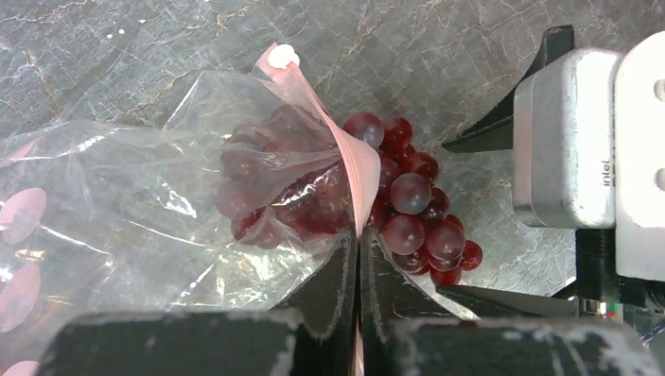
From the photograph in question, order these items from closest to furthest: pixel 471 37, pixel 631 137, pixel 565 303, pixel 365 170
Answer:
pixel 631 137, pixel 365 170, pixel 565 303, pixel 471 37

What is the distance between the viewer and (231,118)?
0.839ft

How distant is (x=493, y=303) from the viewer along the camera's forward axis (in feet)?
0.64

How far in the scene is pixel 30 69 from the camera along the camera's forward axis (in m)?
0.25

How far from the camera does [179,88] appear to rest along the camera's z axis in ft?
0.85

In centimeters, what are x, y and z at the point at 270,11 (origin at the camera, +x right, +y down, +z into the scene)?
(-3.9, -11.2, 26.3)

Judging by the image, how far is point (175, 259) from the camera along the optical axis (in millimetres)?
255

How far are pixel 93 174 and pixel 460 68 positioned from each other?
0.793 feet

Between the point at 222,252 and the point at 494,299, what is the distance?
15.9 centimetres

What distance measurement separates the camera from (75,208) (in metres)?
0.25

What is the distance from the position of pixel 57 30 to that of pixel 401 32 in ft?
0.69

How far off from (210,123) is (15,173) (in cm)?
11.2

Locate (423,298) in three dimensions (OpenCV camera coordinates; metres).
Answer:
(0.019, 0.023, 0.086)

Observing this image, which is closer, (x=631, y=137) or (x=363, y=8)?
(x=631, y=137)

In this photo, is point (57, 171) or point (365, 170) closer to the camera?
point (365, 170)

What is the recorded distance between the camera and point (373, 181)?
0.482 feet

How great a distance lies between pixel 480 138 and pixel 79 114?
0.23 m

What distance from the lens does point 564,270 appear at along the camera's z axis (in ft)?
0.94

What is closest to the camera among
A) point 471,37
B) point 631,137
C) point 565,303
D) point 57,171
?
point 631,137

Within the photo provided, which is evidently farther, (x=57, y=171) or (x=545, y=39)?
(x=57, y=171)

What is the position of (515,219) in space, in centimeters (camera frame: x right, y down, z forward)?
(13.0, 2.3, 28.1)

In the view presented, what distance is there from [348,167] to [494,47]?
0.20 meters

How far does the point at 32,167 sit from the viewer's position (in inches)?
9.80
